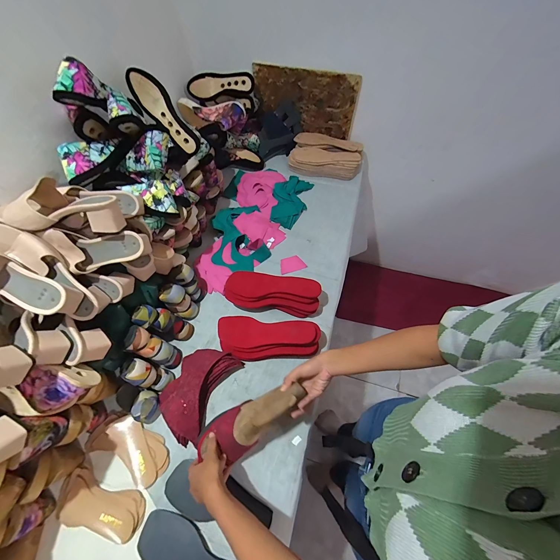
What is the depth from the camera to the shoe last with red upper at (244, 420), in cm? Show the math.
Opposite edges: (199, 461), (280, 388)
Actual size parallel to the image plane ≈ 21.5 cm
Size in the image = √((280 − 199)² + (461 − 388)²) = 109 px
Focal length ≈ 260 px
Distance = focal length × actual size ÷ size in the image = 260 × 21.5 ÷ 109 = 51.3 cm
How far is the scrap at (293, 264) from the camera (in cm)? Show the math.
Opposite edges: (280, 273), (306, 265)
Actual size parallel to the image plane ≈ 8.4 cm
Size in the image = √((306 − 280)² + (273 − 265)²) = 27 px
Distance = focal length × actual size ÷ size in the image = 260 × 8.4 ÷ 27 = 80.9 cm
